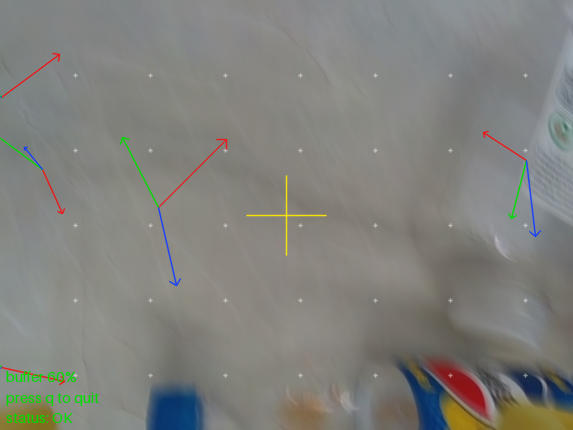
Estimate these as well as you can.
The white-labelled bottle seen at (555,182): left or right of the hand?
right
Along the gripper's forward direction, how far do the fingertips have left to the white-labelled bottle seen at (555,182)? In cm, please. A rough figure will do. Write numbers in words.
twelve centimetres
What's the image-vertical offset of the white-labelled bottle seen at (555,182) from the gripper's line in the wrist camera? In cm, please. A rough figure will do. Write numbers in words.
up by two centimetres
